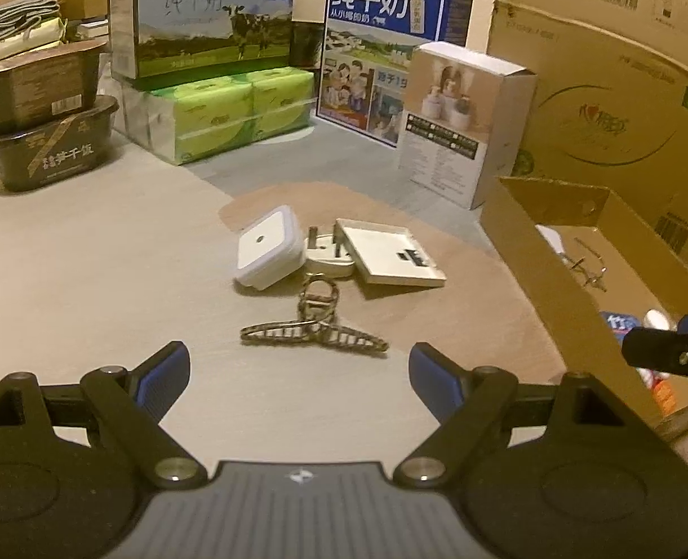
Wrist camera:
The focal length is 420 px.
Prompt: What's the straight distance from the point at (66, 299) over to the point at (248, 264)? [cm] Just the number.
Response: 16.6

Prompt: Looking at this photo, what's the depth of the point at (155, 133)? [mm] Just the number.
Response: 504

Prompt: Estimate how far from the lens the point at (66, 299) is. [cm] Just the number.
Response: 30.5

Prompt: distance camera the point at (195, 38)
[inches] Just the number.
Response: 18.9

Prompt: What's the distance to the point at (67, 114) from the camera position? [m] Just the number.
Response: 0.420

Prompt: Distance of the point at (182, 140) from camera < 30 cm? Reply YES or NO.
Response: NO

